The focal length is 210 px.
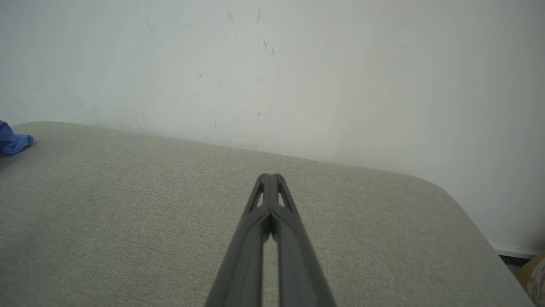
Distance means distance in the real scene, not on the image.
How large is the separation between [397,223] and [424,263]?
63 mm

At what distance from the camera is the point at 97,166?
1.174 ft

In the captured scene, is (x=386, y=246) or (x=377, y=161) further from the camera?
(x=377, y=161)

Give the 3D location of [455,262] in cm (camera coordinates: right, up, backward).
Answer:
(24.6, -14.4, -26.8)

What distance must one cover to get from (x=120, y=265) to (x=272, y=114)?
422 mm

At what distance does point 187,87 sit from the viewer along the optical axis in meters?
0.546

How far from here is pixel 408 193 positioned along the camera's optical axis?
38.7 centimetres

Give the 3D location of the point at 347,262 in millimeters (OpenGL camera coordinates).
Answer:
(91, -130, -249)

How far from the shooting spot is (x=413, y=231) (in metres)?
0.305

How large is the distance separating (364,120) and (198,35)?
0.434m

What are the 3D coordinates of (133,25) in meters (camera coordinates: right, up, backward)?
(-0.326, 0.304, -0.487)

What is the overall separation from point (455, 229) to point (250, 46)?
51.2 centimetres

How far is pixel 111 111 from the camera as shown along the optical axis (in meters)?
0.639

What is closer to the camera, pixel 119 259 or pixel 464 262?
pixel 119 259

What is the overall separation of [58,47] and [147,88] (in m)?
0.283

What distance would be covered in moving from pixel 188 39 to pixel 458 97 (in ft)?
2.009

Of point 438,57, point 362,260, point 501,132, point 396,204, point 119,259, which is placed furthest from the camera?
point 501,132

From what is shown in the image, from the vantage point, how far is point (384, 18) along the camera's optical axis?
15.49 inches

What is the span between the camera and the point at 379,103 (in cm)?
47.5

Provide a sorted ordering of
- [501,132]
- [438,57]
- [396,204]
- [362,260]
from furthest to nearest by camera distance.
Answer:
1. [501,132]
2. [438,57]
3. [396,204]
4. [362,260]

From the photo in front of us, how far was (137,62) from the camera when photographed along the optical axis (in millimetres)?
535

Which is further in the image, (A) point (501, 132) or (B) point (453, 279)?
(A) point (501, 132)

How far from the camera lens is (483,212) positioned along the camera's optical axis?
577 mm
